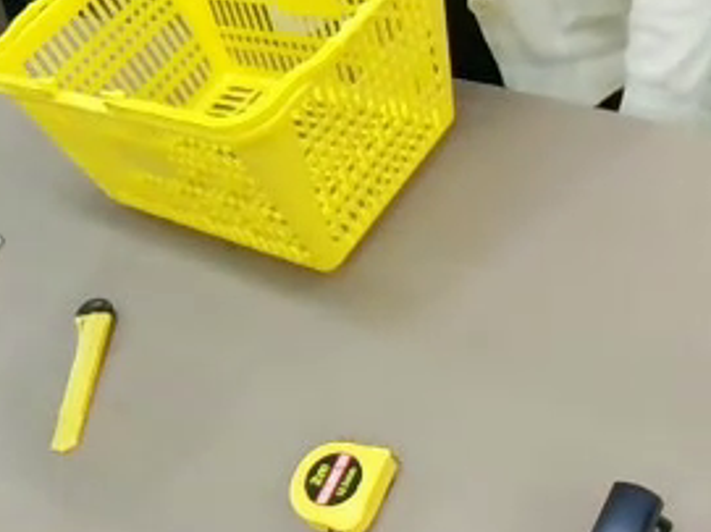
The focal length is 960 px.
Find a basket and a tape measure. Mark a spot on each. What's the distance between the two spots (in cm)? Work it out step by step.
Basket: pixel (237, 66), depth ≈ 91.0 cm
Tape measure: pixel (342, 483), depth ≈ 58.2 cm
Gap across the image ≈ 36.4 cm
Depth gap = 91.0 - 58.2 = 32.8 cm
Straight-line distance = sqrt(gap across the image^2 + depth gap^2) = sqrt(36.4^2 + 32.8^2) = 49.0 cm
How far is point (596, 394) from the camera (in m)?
0.577
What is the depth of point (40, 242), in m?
1.009
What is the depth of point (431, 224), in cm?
73.1
